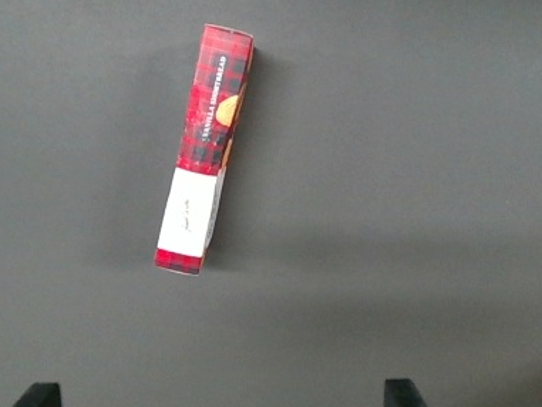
[request] what is distance of the surface at (13, 229) to the camera
Round it.
[reply] 55 centimetres
[request] what is distance of the surface at (37, 300) to the camera
Round it.
[reply] 56 centimetres
[request] what is distance of the surface at (448, 23) to the camera
Round it.
[reply] 53 centimetres
[request] what is distance of the surface at (350, 272) to the camera
Round it.
[reply] 57 centimetres
[request] what is distance of the surface at (145, 370) to the camera
Round it.
[reply] 58 centimetres
